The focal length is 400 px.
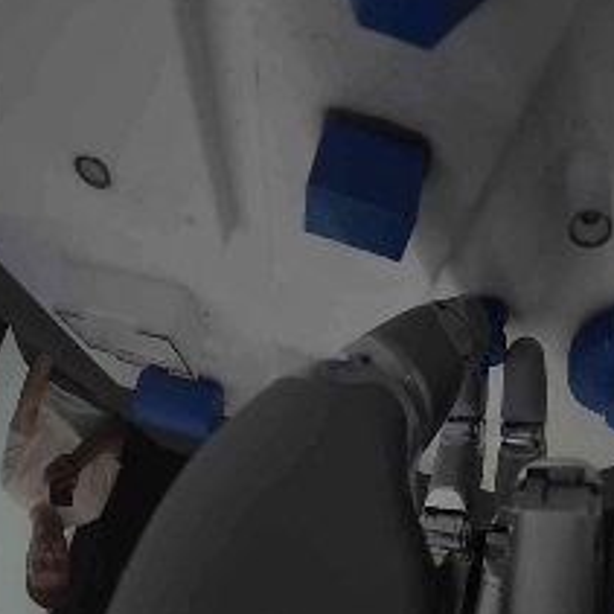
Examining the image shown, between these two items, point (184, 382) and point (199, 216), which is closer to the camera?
point (199, 216)

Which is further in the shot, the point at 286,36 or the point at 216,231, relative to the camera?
the point at 216,231

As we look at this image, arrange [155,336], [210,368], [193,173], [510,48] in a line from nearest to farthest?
1. [510,48]
2. [193,173]
3. [155,336]
4. [210,368]

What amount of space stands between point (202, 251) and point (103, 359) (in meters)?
0.195

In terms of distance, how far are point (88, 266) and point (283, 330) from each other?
0.097 meters

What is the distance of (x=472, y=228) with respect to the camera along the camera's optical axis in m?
0.099

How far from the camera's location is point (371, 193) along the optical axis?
7.2 centimetres

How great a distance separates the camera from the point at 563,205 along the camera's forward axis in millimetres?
81

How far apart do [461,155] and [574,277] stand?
0.050 metres

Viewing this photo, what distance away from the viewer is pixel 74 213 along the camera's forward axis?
0.130 meters

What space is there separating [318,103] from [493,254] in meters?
0.059

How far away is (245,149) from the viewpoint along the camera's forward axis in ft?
0.341

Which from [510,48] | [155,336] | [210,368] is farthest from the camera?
[210,368]

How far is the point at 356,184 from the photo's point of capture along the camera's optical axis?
0.073 metres

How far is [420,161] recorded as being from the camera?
76mm

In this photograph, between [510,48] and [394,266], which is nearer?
[510,48]

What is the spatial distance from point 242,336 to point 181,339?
1.28 inches

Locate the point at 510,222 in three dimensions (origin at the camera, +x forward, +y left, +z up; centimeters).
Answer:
(9.2, -5.0, 2.0)

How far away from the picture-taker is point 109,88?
0.284ft

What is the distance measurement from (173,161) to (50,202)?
0.197 ft

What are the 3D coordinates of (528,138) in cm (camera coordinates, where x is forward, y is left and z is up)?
(7.4, -4.4, 3.1)

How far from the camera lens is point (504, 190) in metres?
0.086

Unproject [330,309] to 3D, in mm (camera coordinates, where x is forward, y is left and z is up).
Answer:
(148, -9, -1)
